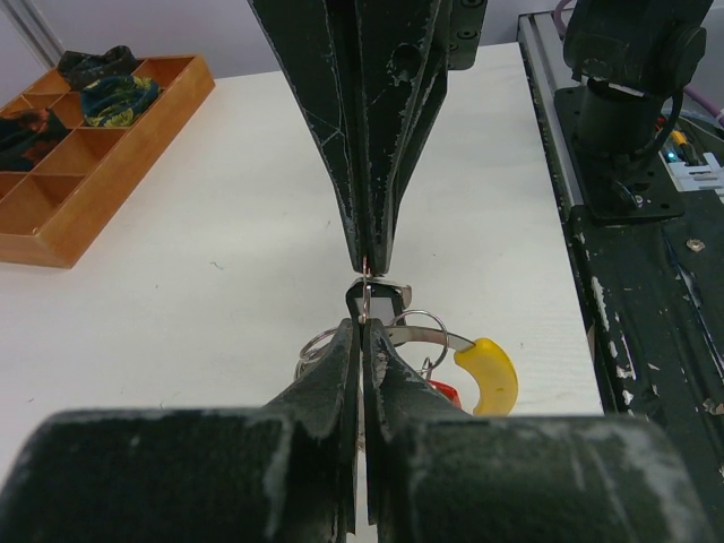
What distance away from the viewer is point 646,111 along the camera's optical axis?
13.80 inches

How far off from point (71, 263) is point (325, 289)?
0.273m

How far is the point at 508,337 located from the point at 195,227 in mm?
320

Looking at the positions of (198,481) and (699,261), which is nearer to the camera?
(198,481)

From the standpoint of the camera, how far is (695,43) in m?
0.293

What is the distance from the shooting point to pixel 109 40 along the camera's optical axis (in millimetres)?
673

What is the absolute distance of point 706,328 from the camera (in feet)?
0.948

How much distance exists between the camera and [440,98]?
0.163m

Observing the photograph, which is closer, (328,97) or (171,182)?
(328,97)

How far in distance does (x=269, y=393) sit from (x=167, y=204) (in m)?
0.274

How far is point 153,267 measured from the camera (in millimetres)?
422

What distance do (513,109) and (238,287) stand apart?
0.348 meters

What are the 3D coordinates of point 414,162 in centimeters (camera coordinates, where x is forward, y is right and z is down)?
(16.8, 1.7, -4.1)

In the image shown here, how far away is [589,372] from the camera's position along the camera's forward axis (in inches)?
11.41

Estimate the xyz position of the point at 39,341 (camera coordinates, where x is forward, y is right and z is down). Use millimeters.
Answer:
(387, -293, 62)

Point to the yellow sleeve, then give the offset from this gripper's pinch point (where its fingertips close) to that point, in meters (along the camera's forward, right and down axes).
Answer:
[489, 375], offset (0.022, 0.049, 0.021)

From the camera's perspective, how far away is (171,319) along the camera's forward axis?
377mm

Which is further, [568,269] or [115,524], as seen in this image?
[568,269]
